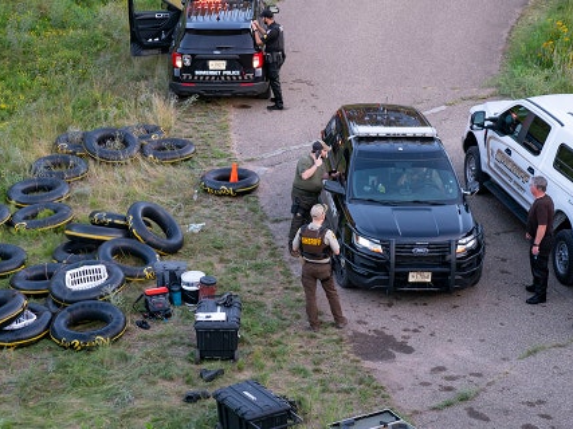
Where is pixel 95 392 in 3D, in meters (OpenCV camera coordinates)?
(-1.91, 1.78, 9.60)

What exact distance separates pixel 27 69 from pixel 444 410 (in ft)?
46.9

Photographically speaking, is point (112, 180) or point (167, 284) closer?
point (167, 284)

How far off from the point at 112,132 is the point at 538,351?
27.4 feet

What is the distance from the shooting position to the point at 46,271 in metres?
11.9

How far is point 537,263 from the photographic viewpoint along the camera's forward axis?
469 inches

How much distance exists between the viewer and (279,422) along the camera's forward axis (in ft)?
28.0

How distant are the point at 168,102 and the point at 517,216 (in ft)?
24.4

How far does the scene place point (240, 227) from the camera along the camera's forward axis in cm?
1394

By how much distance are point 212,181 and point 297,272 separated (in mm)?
2889

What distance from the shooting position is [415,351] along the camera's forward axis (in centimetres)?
1080

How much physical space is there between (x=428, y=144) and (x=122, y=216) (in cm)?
428

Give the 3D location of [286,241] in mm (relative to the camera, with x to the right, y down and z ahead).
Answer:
(0, 389, 13619)

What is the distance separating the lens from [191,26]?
18.0 meters

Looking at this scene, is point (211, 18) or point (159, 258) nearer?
point (159, 258)

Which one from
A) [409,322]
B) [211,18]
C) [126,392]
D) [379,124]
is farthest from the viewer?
[211,18]

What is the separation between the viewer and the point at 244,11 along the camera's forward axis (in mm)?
18584

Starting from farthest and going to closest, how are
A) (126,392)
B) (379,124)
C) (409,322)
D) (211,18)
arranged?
(211,18), (379,124), (409,322), (126,392)

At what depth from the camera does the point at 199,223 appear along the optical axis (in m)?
14.0

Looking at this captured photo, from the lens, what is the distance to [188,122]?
18.0 meters

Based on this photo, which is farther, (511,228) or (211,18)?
(211,18)

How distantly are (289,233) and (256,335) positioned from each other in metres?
2.72

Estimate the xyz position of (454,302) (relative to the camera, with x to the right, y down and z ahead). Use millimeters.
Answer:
(2095, 1098, 12055)
